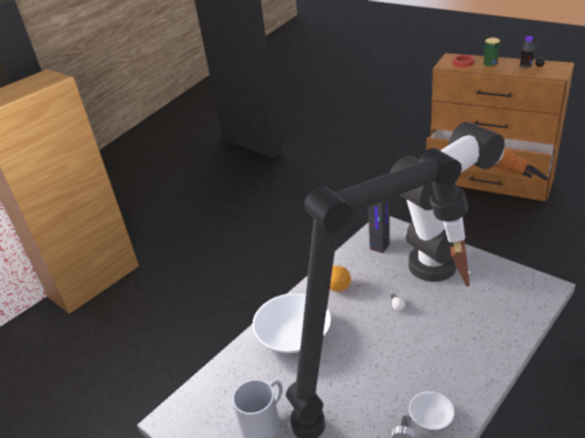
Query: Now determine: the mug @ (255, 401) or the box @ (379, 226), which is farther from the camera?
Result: the box
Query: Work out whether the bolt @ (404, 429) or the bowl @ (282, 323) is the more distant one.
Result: the bowl
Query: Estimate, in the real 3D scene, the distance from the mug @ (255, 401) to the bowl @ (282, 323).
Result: 0.26 meters
